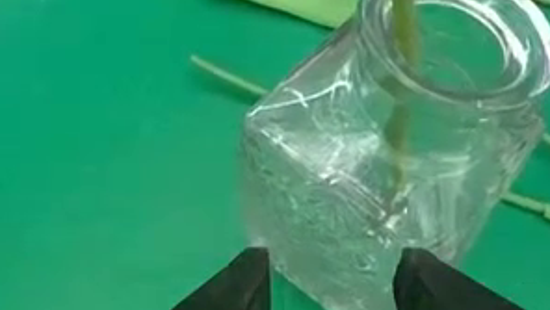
**For the spot at pixel (x=405, y=34) and the spot at pixel (x=366, y=247), which is farther from the camera?**
That would be the spot at pixel (x=366, y=247).

**Which is farther from the spot the photo was taken from, the spot at pixel (x=212, y=156) or the spot at pixel (x=242, y=290)?**
Looks like the spot at pixel (x=212, y=156).

**At what distance from the camera does the spot at pixel (x=519, y=271) appear?**
I'd estimate 244 mm.

**Estimate how far from the lens the spot at pixel (x=88, y=82) is.**
Its depth is about 256 mm.

**Could you estimate how far the spot at pixel (x=238, y=75) is from the camera?**
It's 272 mm away.

**Based on this photo, what's the distance between the spot at pixel (x=242, y=290) and the spot at pixel (x=366, y=247)?**
The distance is about 79 mm.

**How far from the spot at pixel (x=88, y=82) is the spot at pixel (x=519, y=271)?**
195 mm or so.

